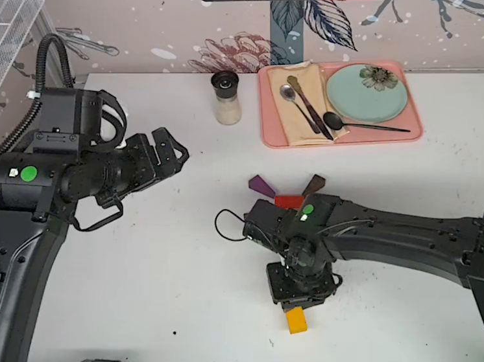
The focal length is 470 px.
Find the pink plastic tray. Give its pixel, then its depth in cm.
(317, 104), 115.3 cm
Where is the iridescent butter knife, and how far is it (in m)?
(325, 131), 1.104 m
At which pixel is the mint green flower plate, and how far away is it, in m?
(355, 93), 1.174 m
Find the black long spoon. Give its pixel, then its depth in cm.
(332, 120), 110.8 cm
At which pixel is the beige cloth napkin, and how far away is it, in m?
(297, 129), 1.106 m
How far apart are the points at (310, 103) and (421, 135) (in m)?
0.272
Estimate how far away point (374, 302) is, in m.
0.866
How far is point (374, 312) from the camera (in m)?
0.854
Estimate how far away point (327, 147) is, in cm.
107.5
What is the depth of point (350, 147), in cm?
108.5
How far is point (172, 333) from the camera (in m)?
0.826
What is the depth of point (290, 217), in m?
0.680
